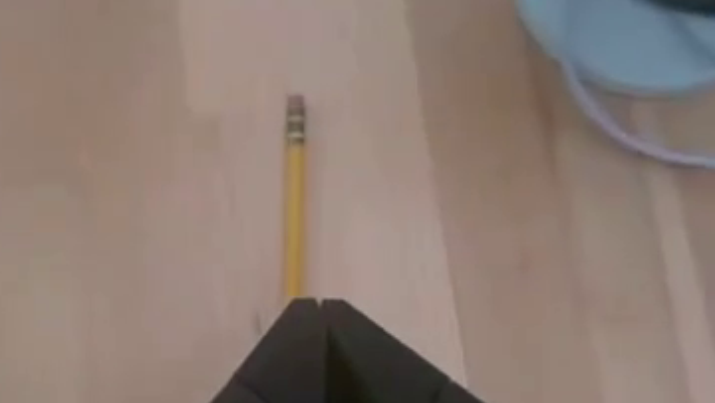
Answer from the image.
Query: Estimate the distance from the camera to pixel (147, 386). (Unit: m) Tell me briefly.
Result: Maybe 0.222 m.
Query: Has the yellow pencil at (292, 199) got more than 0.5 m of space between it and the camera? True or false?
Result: false
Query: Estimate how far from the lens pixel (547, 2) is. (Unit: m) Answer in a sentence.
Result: I'd say 0.276 m.
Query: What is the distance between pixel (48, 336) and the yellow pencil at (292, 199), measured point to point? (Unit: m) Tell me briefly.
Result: approx 0.105 m
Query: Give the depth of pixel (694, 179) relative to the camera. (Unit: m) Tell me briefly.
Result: 0.272 m from the camera.
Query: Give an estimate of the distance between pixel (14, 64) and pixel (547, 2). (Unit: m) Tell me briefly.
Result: Roughly 0.216 m.
